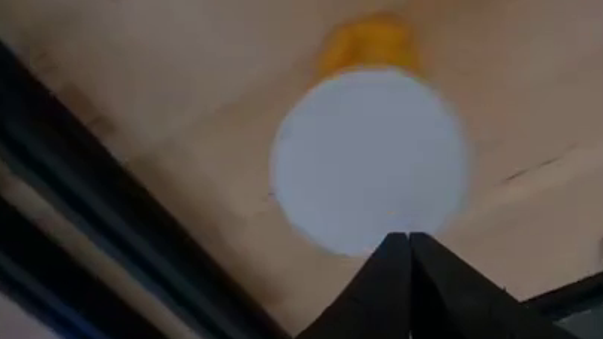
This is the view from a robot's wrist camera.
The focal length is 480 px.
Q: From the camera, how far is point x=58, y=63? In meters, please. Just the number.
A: 0.180
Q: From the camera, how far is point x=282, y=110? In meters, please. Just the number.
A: 0.179
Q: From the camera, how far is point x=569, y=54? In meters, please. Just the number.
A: 0.154
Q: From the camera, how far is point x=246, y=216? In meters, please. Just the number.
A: 0.207
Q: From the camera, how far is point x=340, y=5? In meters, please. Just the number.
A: 0.156
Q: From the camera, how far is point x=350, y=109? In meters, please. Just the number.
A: 0.105
